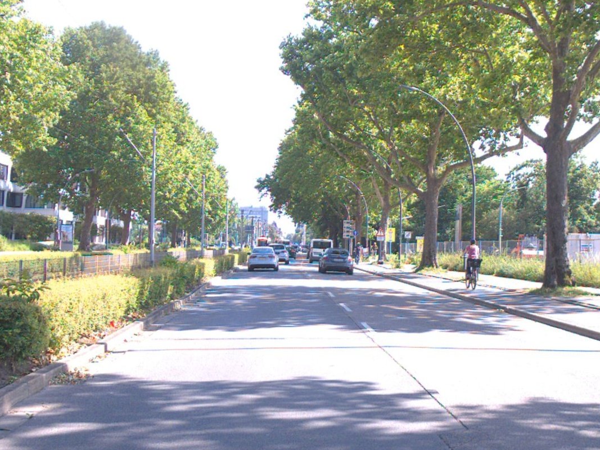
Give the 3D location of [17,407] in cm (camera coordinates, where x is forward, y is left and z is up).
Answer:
(854, 267, -165)

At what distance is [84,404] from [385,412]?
2930mm

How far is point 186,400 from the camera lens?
9211mm

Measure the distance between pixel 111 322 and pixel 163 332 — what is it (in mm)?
1980

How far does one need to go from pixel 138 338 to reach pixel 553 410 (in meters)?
8.67

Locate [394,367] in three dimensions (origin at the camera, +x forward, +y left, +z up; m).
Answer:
(11.89, -1.24, -1.78)

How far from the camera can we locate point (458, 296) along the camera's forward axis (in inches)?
1189

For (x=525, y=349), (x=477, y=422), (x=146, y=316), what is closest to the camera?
(x=477, y=422)

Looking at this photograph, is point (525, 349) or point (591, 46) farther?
point (591, 46)

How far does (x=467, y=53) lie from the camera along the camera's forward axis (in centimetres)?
3379

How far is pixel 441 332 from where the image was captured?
56.1ft

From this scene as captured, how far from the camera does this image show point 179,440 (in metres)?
7.26

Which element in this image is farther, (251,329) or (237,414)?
(251,329)

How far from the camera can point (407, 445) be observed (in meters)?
7.14

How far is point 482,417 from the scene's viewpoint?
27.1 ft

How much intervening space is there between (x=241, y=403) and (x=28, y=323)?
253cm

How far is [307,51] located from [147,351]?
41.2 metres

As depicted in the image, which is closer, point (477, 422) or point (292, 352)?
point (477, 422)

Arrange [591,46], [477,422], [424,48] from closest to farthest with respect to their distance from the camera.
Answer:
[477,422] → [591,46] → [424,48]

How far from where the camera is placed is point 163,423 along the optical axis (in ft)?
26.1

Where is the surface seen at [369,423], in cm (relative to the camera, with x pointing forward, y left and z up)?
(800, -62, -167)

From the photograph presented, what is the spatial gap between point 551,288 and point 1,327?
2153 centimetres

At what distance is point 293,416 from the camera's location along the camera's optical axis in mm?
8240
